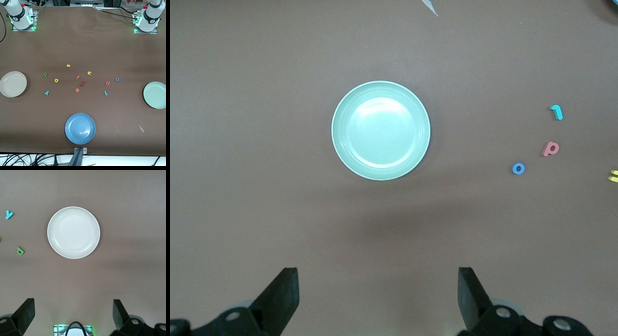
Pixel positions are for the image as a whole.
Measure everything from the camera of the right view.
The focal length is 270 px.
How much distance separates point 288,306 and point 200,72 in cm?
60.4

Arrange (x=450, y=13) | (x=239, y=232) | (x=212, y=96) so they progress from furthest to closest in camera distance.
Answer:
1. (x=239, y=232)
2. (x=212, y=96)
3. (x=450, y=13)

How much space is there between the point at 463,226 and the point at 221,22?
0.652 meters

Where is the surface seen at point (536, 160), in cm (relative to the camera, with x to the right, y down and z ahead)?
(29.6, -2.3, 56.9)

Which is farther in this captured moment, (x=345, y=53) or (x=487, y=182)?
(x=487, y=182)

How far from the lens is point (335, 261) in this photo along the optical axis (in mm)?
620

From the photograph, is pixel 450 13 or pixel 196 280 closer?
pixel 450 13

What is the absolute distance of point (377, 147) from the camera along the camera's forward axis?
22.21 inches

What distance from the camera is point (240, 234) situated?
613 millimetres

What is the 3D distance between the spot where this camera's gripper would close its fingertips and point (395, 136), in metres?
0.418

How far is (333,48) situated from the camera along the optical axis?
53.8 cm

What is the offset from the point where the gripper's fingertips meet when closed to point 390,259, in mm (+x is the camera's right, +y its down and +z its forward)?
(-2, 138, 452)

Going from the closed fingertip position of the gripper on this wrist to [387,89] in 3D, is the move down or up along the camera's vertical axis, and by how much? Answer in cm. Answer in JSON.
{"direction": "up", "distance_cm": 22.4}

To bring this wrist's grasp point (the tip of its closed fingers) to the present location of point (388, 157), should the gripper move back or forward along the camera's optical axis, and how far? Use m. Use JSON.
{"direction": "forward", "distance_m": 0.402}

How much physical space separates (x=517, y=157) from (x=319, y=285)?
53.0cm

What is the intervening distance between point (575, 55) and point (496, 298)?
549 millimetres

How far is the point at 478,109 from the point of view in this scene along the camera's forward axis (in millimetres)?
553

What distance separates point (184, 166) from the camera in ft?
1.926

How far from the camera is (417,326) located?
0.646 m

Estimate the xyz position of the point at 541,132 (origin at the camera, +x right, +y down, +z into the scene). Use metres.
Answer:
(0.301, -0.080, 0.559)

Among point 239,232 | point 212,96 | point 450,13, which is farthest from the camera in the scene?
point 239,232

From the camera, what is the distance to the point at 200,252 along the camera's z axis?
0.623 metres

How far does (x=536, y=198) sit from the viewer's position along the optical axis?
1.915 ft

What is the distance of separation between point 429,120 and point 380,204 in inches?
8.15

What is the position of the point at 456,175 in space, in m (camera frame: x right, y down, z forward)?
(0.129, 0.009, 0.579)

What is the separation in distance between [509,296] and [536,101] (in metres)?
0.440

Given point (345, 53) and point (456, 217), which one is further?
point (456, 217)
